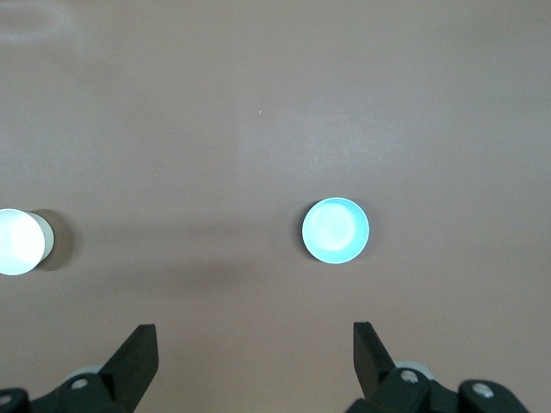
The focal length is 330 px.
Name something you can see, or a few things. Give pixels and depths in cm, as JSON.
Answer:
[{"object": "white bowl", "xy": [19, 243], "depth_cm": 60.3}, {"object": "blue bowl", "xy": [335, 230], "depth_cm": 63.6}]

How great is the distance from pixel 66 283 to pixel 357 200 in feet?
1.945

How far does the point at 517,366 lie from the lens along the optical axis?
67.1 cm

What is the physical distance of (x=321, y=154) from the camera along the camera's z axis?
2.060ft

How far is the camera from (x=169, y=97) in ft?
2.023

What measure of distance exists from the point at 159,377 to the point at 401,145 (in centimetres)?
66.2

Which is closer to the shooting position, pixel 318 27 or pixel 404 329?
pixel 318 27

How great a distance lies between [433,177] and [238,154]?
0.372 meters

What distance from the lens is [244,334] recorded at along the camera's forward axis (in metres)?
0.663

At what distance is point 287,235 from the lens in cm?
64.4

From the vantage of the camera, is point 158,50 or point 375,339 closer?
point 375,339

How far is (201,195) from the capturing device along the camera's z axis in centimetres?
63.5

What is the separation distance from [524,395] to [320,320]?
17.69 inches

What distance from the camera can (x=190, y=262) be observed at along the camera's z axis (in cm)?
64.9

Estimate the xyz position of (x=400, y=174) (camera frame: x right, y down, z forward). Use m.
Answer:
(0.234, -0.064, 0.632)

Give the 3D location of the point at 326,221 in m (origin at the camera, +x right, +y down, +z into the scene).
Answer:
(0.093, 0.026, 0.635)

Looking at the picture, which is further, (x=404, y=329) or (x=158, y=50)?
(x=404, y=329)

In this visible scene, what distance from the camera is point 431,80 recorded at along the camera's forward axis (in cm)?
61.4
